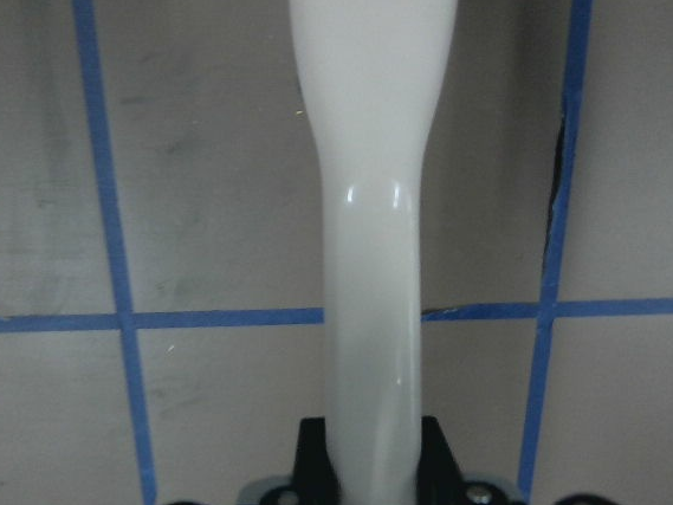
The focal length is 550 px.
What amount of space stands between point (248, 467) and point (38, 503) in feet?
0.456

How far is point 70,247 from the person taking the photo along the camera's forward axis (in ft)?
0.961

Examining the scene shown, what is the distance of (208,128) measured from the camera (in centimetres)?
27.4

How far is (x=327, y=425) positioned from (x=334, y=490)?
1.5 centimetres

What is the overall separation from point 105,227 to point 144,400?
0.352 ft

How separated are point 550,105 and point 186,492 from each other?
1.024 feet

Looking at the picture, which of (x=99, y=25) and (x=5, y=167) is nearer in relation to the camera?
(x=99, y=25)

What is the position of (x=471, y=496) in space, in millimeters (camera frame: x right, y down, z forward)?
(28, 50, 113)

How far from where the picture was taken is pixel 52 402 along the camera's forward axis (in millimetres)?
324

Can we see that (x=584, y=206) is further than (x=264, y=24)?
Yes

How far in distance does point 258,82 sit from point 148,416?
0.206 metres

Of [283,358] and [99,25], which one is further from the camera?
[283,358]

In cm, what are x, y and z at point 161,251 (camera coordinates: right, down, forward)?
(-9.5, -0.1, 29.5)

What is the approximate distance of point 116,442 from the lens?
33.4 centimetres

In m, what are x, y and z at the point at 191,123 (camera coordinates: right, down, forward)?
(-0.073, -0.065, 0.273)

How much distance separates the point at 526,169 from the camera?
28.3cm

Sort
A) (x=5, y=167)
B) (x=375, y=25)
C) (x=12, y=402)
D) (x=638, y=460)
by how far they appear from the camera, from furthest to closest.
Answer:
1. (x=638, y=460)
2. (x=12, y=402)
3. (x=5, y=167)
4. (x=375, y=25)

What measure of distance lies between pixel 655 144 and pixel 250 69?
209 mm

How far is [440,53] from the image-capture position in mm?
129

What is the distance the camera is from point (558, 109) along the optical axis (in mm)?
273

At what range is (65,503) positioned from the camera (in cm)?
34.8

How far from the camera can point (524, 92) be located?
270 mm

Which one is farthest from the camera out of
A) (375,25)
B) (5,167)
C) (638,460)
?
(638,460)
